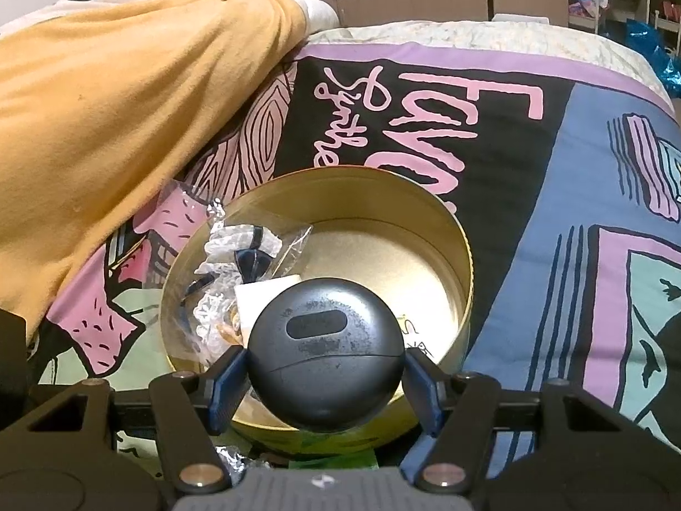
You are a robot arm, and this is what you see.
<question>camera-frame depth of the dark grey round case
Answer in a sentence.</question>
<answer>Its depth is about 4.8 in.</answer>
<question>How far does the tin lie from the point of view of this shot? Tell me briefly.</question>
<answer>Approximately 15.0 in.</answer>
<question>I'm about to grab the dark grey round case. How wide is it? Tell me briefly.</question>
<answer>Approximately 1.9 in.</answer>
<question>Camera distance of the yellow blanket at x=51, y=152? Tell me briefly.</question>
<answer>17.3 in, roughly.</answer>
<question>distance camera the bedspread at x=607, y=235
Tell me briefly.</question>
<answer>About 14.2 in from the camera.</answer>
